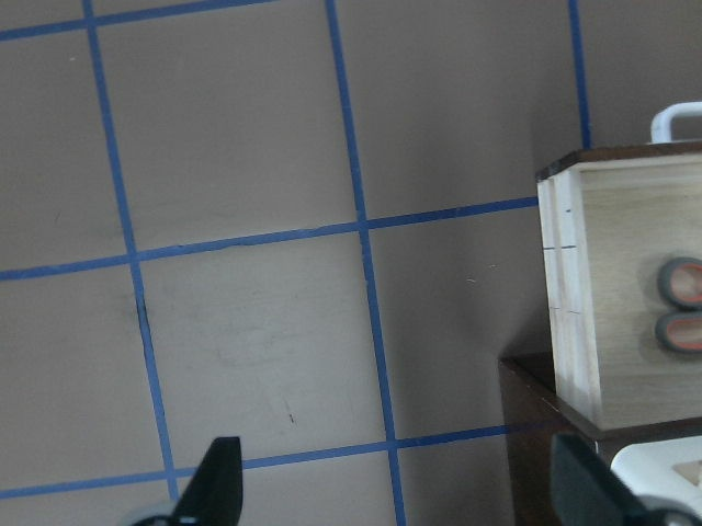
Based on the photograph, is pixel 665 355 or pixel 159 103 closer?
pixel 665 355

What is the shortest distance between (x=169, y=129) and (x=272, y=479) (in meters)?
0.386

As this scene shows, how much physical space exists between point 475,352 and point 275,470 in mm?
251

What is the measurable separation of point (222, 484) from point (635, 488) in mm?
283

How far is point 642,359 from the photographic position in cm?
41.6

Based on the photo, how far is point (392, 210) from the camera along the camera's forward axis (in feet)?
1.734

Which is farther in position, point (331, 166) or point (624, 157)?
point (331, 166)

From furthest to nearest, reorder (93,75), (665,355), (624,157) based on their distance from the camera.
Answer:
1. (93,75)
2. (665,355)
3. (624,157)

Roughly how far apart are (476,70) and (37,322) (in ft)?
1.729

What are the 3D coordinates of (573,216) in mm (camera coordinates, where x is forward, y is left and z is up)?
(368, -157, 33)

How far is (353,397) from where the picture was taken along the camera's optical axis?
544mm

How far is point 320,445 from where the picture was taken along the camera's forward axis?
1.798ft

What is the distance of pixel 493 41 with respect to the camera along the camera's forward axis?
0.516 m

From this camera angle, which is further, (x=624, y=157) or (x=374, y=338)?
(x=374, y=338)

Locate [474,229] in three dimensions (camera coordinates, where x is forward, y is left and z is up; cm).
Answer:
(53.1, -12.4, 3.4)

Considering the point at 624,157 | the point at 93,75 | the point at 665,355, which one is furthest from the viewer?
the point at 93,75

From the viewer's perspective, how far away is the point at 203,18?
0.511 metres

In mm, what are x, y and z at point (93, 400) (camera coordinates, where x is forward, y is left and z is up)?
(541, 280, -148)

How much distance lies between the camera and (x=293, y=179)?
0.525 meters

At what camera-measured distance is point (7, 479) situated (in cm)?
54.7

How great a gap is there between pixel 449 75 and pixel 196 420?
1.474ft

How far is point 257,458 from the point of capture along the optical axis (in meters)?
0.548

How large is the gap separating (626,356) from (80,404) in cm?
53.7
